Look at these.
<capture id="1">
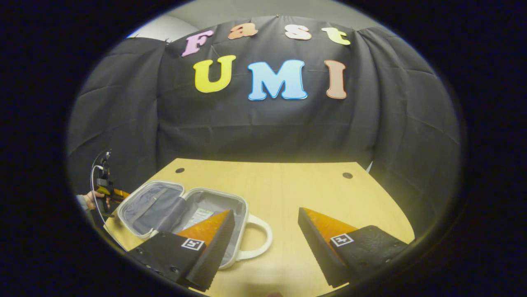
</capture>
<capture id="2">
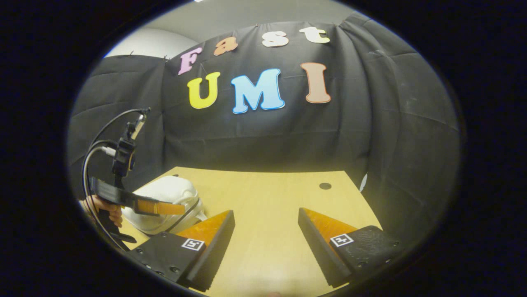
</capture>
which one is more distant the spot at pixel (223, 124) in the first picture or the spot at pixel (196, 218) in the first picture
It would be the spot at pixel (223, 124) in the first picture.
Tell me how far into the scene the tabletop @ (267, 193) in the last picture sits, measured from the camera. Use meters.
Close to 0.514 metres.
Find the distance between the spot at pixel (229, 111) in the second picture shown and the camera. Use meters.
It's roughly 0.807 metres from the lens.
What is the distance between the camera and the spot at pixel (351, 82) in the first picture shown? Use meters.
The spot at pixel (351, 82) in the first picture shown sits about 0.586 metres away.
